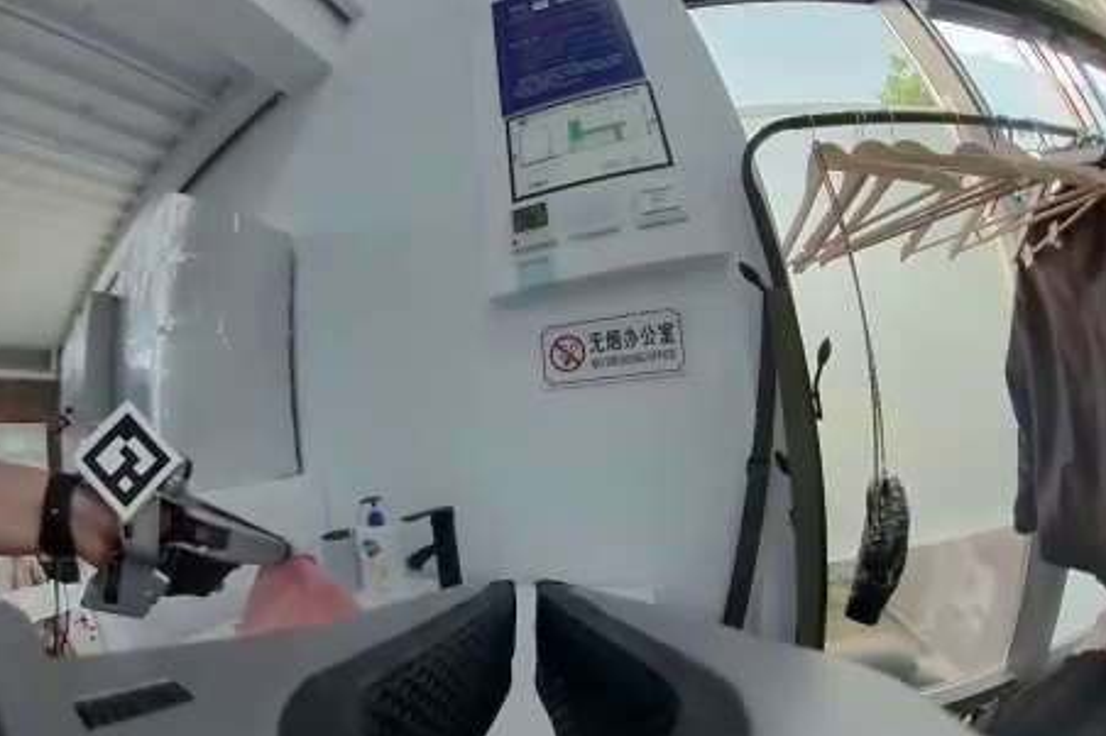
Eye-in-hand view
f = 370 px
**Estimate the physical length of the no-smoking office sign near (615, 350) from the picture.**
25.5 centimeters

**I'm curious how wide the no-smoking office sign near (615, 350) is.**
10.9 centimeters

**How far is the printed notice near (583, 89) to the no-smoking office sign near (615, 350)?**
54.6 centimeters

